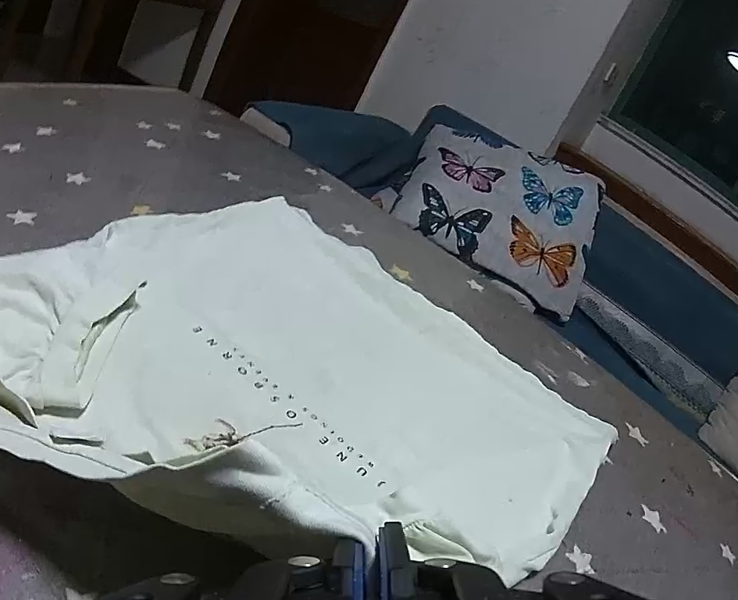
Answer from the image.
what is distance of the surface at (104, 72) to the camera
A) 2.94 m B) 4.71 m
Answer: A
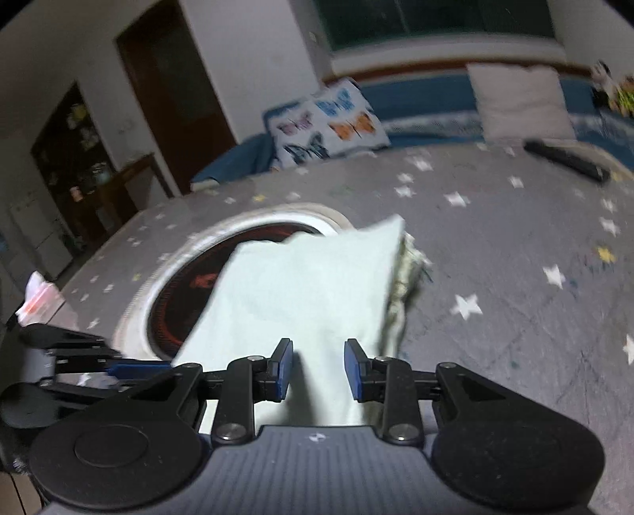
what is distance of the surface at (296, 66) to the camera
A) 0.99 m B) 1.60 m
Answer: B
